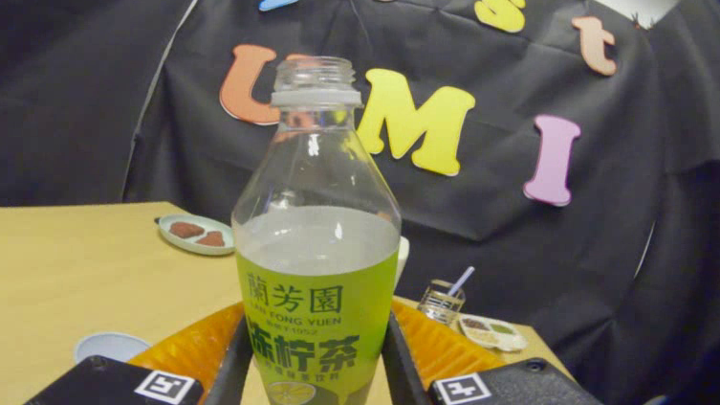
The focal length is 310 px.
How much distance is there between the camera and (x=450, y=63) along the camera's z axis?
809 mm

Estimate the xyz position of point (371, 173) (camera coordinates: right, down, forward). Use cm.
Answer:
(0.4, -1.2, 10.9)

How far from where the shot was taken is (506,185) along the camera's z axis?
0.79m

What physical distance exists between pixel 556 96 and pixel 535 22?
0.33 m

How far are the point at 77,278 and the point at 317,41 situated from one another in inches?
37.80

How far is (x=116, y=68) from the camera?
689 mm

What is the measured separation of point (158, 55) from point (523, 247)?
143.8cm

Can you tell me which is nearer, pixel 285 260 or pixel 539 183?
pixel 285 260

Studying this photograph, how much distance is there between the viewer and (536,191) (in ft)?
2.54

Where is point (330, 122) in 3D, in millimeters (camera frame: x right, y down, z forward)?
(-10, -32, 104)

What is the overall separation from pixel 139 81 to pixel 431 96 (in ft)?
3.28

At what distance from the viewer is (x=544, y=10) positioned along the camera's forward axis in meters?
0.74

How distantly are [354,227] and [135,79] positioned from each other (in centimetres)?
115.2

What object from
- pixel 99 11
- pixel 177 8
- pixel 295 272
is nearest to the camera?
pixel 295 272

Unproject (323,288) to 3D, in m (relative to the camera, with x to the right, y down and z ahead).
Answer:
(-0.011, 0.032, 0.096)

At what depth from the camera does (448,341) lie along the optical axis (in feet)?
0.36

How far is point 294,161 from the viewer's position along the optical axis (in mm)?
101

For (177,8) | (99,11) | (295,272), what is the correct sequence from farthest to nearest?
(177,8) → (99,11) → (295,272)

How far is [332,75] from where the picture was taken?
0.10 metres

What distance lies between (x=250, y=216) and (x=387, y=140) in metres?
0.78

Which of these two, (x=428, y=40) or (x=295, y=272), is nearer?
(x=295, y=272)

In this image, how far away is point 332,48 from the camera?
84.8cm
